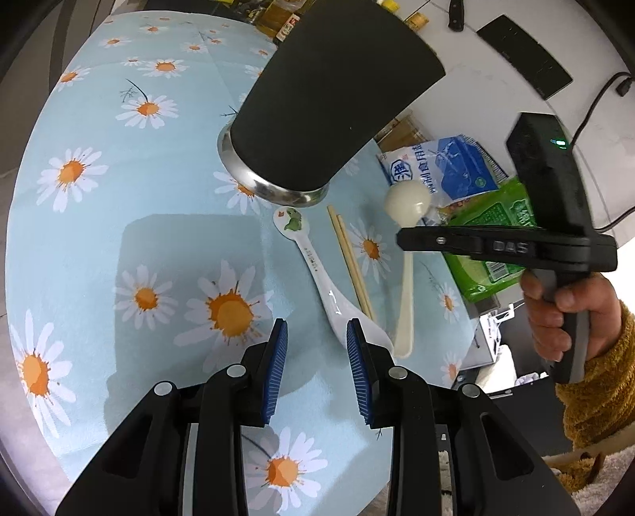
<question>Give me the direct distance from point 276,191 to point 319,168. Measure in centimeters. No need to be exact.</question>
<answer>4 cm</answer>
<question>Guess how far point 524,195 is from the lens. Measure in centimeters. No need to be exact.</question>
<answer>25 cm</answer>
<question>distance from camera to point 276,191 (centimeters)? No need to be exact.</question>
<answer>19 cm</answer>
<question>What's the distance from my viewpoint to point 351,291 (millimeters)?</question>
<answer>204 mm</answer>
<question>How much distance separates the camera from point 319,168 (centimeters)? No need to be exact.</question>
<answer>18 cm</answer>
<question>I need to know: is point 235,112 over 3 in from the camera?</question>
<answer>yes</answer>
